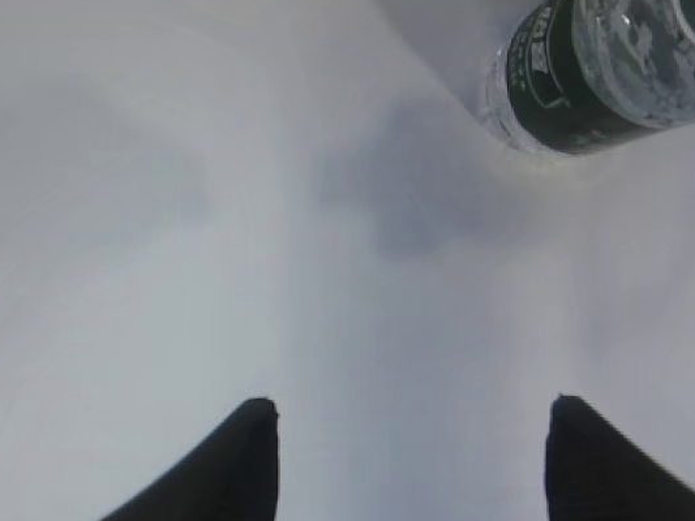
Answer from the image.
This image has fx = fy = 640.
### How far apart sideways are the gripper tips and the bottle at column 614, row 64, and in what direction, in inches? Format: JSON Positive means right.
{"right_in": 2.2}

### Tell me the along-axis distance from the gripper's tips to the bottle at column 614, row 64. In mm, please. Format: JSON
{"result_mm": 89}

